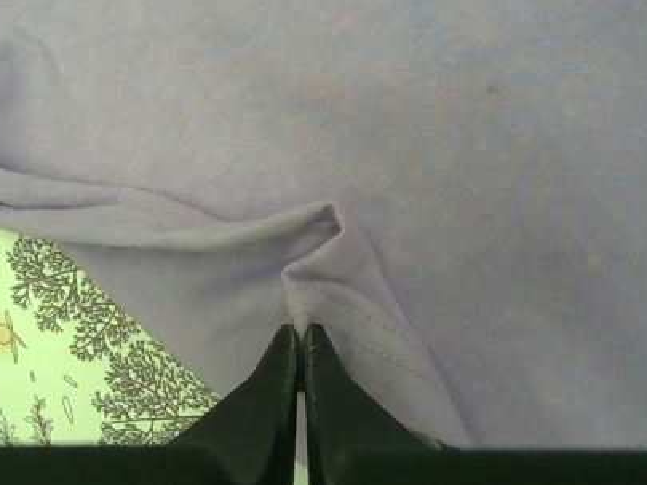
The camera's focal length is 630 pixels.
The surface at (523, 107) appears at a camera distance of 155 mm.
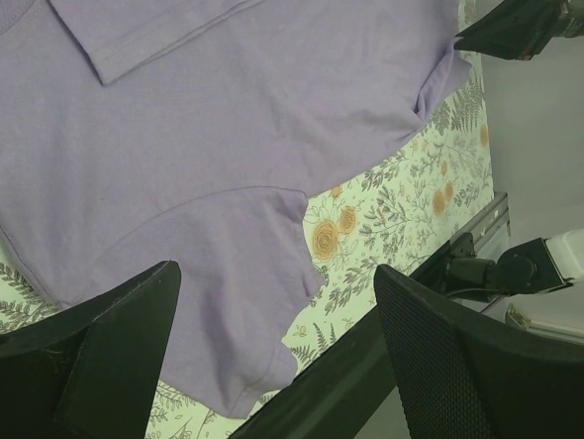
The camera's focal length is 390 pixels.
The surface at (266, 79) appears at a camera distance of 330 mm.
